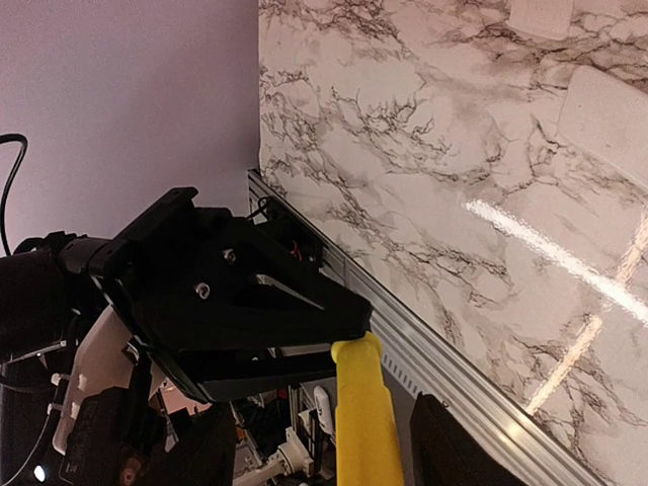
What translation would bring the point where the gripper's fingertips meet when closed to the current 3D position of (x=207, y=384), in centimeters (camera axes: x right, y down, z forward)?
(-5.1, 1.3, 4.8)

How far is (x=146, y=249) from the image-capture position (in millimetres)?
132

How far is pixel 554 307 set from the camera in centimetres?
23.6

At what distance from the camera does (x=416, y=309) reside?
39.5cm

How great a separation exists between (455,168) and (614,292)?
0.174m

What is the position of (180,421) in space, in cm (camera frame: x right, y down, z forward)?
(-135.3, 181.1, 299.7)

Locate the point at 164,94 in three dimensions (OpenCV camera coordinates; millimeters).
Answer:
(-290, -279, 588)

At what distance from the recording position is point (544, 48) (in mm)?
186

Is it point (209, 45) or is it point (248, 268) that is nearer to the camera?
point (248, 268)

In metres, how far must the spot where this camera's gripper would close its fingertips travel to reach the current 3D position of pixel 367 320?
0.040

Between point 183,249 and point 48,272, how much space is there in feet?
0.289

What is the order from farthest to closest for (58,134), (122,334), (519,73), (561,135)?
1. (58,134)
2. (519,73)
3. (561,135)
4. (122,334)

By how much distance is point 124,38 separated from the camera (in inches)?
19.42

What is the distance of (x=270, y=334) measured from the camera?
12.0cm

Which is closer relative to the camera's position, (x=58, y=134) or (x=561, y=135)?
(x=561, y=135)

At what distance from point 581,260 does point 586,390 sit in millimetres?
116

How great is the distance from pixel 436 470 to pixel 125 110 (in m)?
0.699

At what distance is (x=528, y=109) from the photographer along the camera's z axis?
21.6 cm

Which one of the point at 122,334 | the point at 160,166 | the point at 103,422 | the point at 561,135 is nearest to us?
the point at 103,422

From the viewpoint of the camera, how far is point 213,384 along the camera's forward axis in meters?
0.141

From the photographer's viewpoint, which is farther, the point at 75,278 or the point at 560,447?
the point at 560,447

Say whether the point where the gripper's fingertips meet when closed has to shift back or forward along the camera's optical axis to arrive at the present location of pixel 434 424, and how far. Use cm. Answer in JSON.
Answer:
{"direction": "back", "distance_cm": 1.8}

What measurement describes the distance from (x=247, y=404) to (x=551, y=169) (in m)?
3.216

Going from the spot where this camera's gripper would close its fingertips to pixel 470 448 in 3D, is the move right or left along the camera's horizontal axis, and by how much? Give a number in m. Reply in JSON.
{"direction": "right", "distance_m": 0.032}

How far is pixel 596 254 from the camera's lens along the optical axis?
7.70 inches

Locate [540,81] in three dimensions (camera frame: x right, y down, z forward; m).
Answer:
(0.163, -0.115, 0.199)

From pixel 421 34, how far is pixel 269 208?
1.505ft
